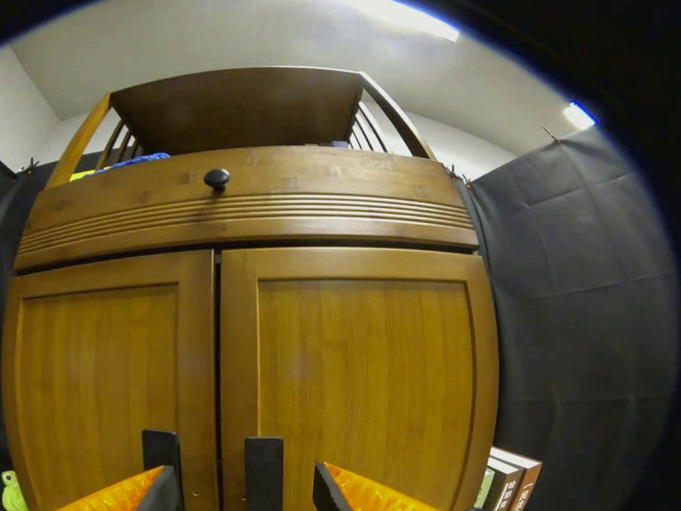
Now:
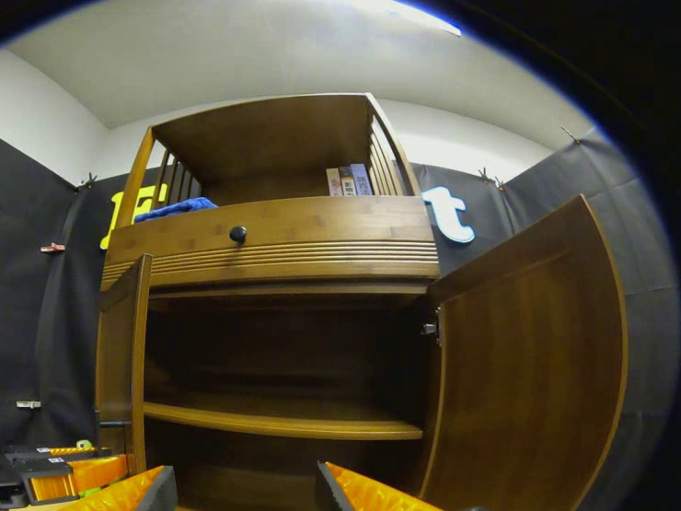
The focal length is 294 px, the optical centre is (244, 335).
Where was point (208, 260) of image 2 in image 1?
[169, 215]
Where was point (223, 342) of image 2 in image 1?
hidden
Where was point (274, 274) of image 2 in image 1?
[270, 232]
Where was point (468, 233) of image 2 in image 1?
hidden
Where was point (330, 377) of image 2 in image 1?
hidden
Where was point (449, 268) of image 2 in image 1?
hidden
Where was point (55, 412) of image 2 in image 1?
out of view
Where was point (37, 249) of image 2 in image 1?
out of view
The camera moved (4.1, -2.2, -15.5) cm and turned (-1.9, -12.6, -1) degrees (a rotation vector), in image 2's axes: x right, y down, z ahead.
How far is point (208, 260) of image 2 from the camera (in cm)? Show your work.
In image 1: (169, 215)
Lens distortion: too large to triangulate
Estimated depth ≈ 44.0 cm
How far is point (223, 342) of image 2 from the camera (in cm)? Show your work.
In image 1: hidden, so can't triangulate
Estimated depth ≈ 84.3 cm
